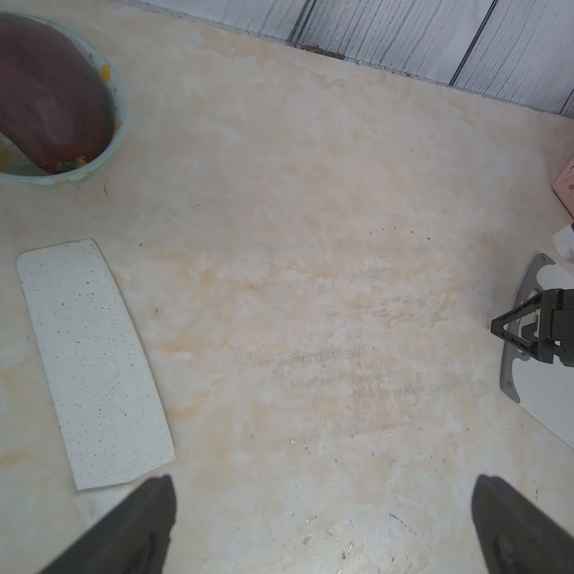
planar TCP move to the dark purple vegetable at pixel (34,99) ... Left: 171 millimeters, up: 101 millimeters.
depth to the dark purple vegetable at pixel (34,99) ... 198 millimeters.
